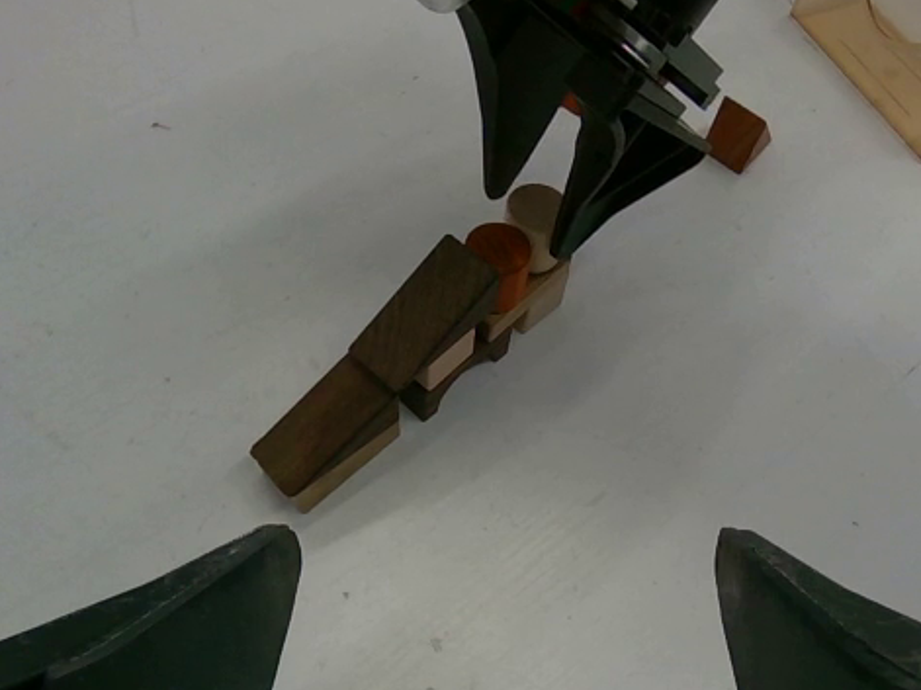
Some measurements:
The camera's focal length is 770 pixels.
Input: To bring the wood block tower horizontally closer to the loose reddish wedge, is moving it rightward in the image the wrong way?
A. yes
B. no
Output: B
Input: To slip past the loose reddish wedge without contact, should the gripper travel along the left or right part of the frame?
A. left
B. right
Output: A
